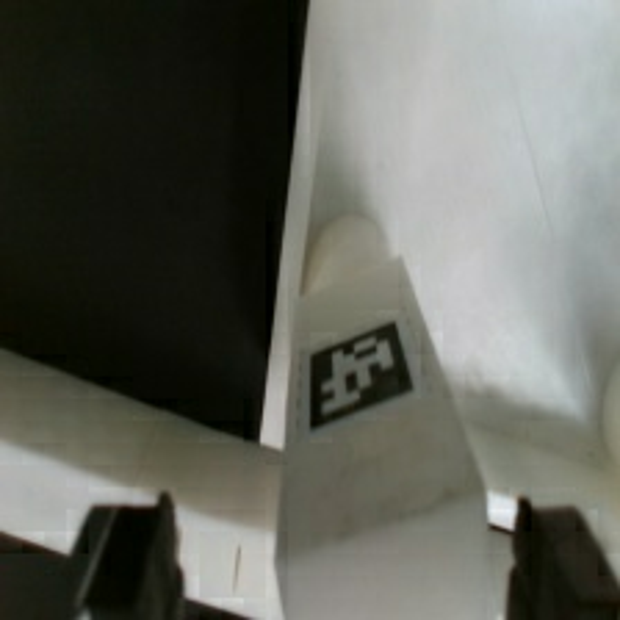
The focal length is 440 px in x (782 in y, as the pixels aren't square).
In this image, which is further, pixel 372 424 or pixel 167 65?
pixel 167 65

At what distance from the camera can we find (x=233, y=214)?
0.503 feet

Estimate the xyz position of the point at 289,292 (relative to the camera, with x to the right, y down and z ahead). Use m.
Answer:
(-0.008, -0.002, 0.135)

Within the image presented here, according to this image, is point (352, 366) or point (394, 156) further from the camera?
point (394, 156)

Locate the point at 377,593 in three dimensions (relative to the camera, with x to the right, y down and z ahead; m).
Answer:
(0.009, 0.024, 0.066)

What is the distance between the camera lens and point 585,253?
6.15 inches

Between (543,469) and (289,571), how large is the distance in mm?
136

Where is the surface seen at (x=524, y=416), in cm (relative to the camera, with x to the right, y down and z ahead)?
(8.1, 2.4, 16.9)

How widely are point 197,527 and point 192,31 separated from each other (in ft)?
0.301

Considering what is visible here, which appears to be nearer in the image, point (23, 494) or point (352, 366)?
point (352, 366)

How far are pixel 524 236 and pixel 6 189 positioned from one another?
180 millimetres

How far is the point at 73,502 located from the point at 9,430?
0.025 meters

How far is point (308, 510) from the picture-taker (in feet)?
0.228

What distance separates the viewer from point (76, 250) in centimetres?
15.5

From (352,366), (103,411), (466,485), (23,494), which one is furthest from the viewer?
(103,411)

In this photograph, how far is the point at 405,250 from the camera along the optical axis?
15.5 cm

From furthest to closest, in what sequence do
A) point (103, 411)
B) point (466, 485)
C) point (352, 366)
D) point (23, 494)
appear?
point (103, 411) → point (23, 494) → point (352, 366) → point (466, 485)

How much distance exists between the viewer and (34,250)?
0.509 feet

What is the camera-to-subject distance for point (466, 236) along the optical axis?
0.155 m

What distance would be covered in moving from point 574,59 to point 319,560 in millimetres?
132

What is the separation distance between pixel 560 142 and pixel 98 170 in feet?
0.514

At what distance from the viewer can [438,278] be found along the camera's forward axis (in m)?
0.158

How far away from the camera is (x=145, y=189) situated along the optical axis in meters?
0.151
